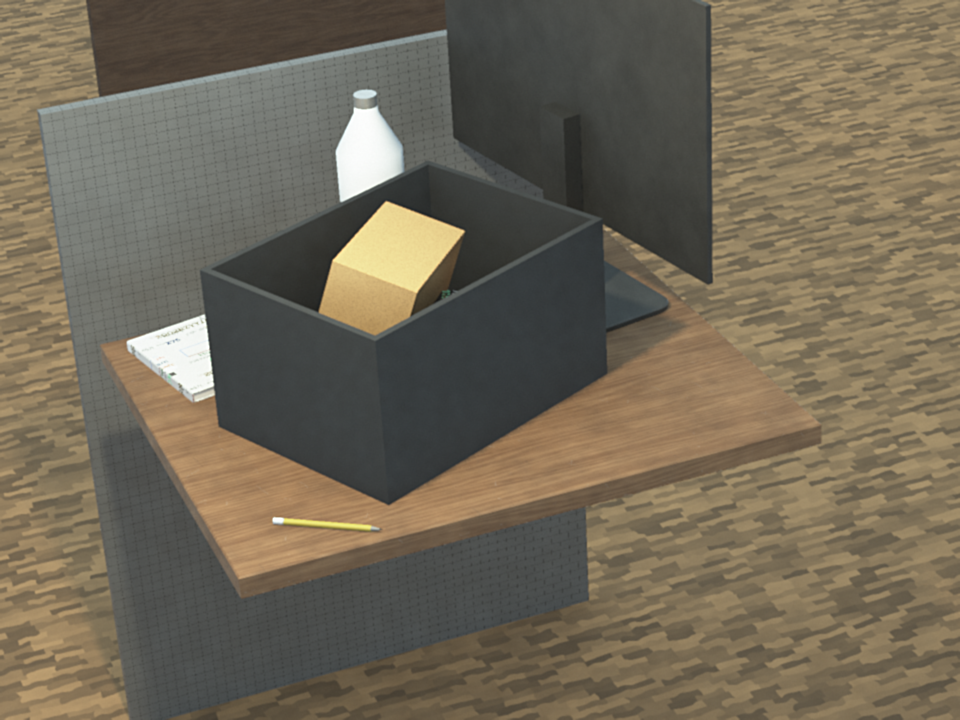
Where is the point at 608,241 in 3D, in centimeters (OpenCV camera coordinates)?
(18.3, -16.9, 340.5)

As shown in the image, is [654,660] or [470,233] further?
[654,660]

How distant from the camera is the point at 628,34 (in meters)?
2.948

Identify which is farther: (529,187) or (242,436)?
(529,187)

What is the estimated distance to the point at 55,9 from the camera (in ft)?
21.363

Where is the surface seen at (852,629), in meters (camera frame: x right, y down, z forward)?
(0.591, 0.427, 3.793)

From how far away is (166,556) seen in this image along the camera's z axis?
3.552 m

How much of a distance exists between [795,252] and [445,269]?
7.029ft

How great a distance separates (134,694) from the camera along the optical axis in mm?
3637

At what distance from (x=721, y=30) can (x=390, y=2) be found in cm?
109.8

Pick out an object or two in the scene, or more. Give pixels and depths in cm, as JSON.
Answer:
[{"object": "box", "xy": [391, 269], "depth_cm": 284.5}]

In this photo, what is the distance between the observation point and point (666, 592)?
3.910m

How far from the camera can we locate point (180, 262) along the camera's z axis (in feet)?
10.994

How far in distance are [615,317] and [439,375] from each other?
1.436 feet

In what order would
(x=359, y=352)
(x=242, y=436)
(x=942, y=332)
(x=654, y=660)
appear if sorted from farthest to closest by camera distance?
(x=942, y=332) → (x=654, y=660) → (x=242, y=436) → (x=359, y=352)

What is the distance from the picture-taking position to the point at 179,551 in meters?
3.557

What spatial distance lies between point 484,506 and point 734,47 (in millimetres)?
3405

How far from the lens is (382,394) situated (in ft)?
9.008
